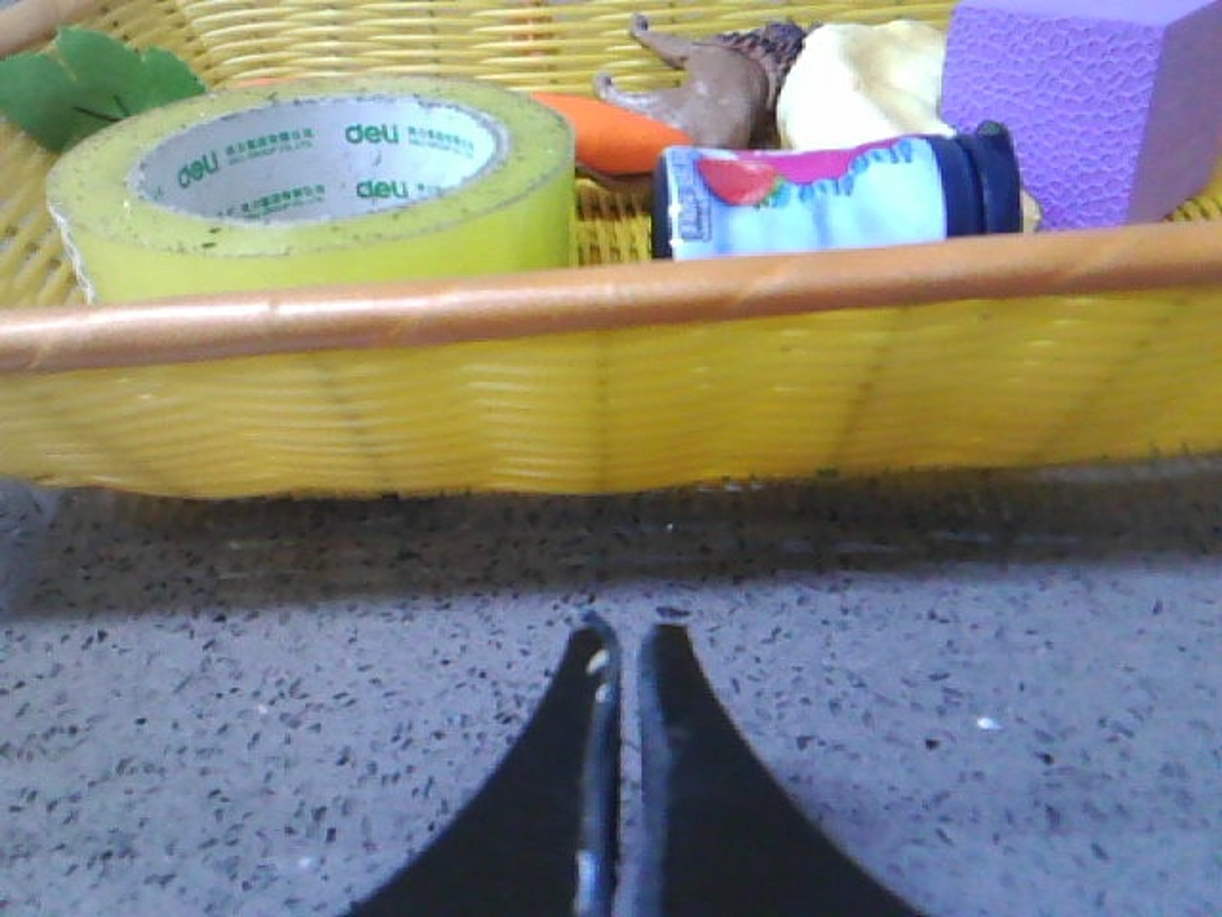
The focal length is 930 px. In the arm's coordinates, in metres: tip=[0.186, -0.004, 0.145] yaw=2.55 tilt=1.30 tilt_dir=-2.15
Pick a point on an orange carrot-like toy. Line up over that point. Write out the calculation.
Orange carrot-like toy: pixel (611, 130)
Spot straight below the gripper: (637, 857)
Offset right in the image ≈ 0.001 m
Offset up in the image ≈ 0.213 m
Image right, in the arm's axes = (cos(yaw), sin(yaw)) = (cos(2.55), sin(2.55)) = (-0.830, 0.558)
Image up, in the arm's axes = (-sin(yaw), cos(yaw)) = (-0.558, -0.830)
Move = offset right × image right + offset up × image up = 0.001 × (-0.830, 0.558) + 0.213 × (-0.558, -0.830) = (-0.120, -0.176) m
Goal = tip + move = (0.186, -0.004) + (-0.120, -0.176) = (0.066, -0.180) m
Length of the move = √((-0.120)² + (-0.176)²) = 0.213 m
Lined up to begin with (within 0.02 m)? 0.213 ≥ 0.02, so no
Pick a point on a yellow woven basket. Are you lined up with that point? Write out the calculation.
Yellow woven basket: pixel (575, 409)
Spot straight below the gripper: (637, 857)
Offset right in the image ≈ -0.007 m
Offset up in the image ≈ 0.053 m
Image right, in the arm's axes = (cos(yaw), sin(yaw)) = (cos(2.55), sin(2.55)) = (-0.830, 0.558)
Image up, in the arm's axes = (-sin(yaw), cos(yaw)) = (-0.558, -0.830)
Move = offset right × image right + offset up × image up = -0.007 × (-0.830, 0.558) + 0.053 × (-0.558, -0.830) = (-0.024, -0.048) m
Goal = tip + move = (0.186, -0.004) + (-0.024, -0.048) = (0.162, -0.052) m
Length of the move = √((-0.024)² + (-0.048)²) = 0.054 m
Lined up (within 0.02 m)? 0.054 ≥ 0.02, so no
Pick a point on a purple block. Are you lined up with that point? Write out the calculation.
Purple block: pixel (1079, 98)
Spot straight below the gripper: (637, 857)
Offset right in the image ≈ 0.126 m
Offset up in the image ≈ 0.175 m
Image right, in the arm's axes = (cos(yaw), sin(yaw)) = (cos(2.55), sin(2.55)) = (-0.830, 0.558)
Image up, in the arm's axes = (-sin(yaw), cos(yaw)) = (-0.558, -0.830)
Move = offset right × image right + offset up × image up = 0.126 × (-0.830, 0.558) + 0.175 × (-0.558, -0.830) = (-0.202, -0.075) m
Goal = tip + move = (0.186, -0.004) + (-0.202, -0.075) = (-0.016, -0.079) m
Length of the move = √((-0.202)² + (-0.075)²) = 0.215 m
Lined up (within 0.02 m)? 0.215 ≥ 0.02, so no
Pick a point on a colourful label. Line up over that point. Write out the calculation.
Colourful label: pixel (823, 190)
Spot straight below the gripper: (637, 857)
Offset right in the image ≈ 0.048 m
Offset up in the image ≈ 0.122 m
Image right, in the arm's axes = (cos(yaw), sin(yaw)) = (cos(2.55), sin(2.55)) = (-0.830, 0.558)
Image up, in the arm's axes = (-sin(yaw), cos(yaw)) = (-0.558, -0.830)
Move = offset right × image right + offset up × image up = 0.048 × (-0.830, 0.558) + 0.122 × (-0.558, -0.830) = (-0.108, -0.074) m
Goal = tip + move = (0.186, -0.004) + (-0.108, -0.074) = (0.078, -0.078) m
Length of the move = √((-0.108)² + (-0.074)²) = 0.131 m
Lined up to begin with (within 0.02 m)? 0.131 ≥ 0.02, so no
